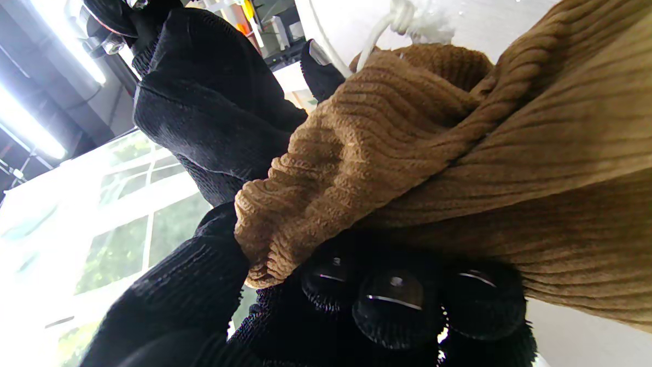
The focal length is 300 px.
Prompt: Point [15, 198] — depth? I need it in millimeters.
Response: About 999 millimeters

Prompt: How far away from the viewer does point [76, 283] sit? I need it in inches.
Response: About 25.3 inches

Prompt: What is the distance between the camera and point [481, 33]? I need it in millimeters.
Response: About 287 millimeters

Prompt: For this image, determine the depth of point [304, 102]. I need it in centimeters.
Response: About 101.5 centimeters

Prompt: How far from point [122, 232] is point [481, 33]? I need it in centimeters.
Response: About 84.9 centimeters

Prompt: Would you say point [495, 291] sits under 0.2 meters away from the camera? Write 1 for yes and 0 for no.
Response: 1

